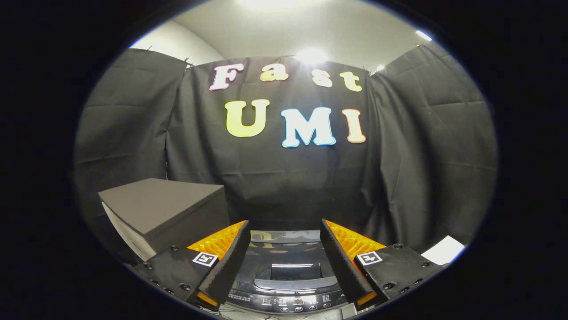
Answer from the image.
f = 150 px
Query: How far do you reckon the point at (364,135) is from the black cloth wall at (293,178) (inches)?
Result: 25.9 inches
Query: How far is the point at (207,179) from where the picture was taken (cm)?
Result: 91.1 centimetres
